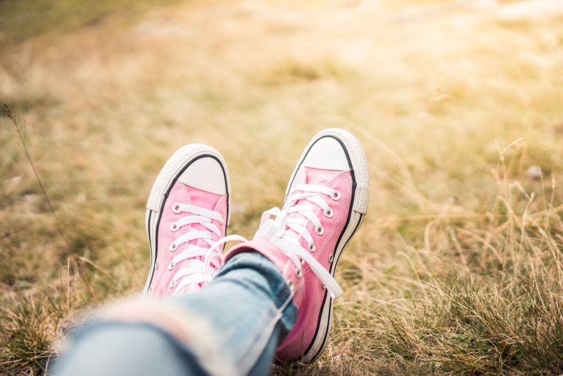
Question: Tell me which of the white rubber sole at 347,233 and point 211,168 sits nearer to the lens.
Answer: white rubber sole at 347,233

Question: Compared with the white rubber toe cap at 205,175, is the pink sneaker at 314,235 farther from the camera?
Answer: No.

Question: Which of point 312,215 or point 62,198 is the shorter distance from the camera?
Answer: point 312,215

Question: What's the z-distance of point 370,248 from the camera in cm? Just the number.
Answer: 61.8

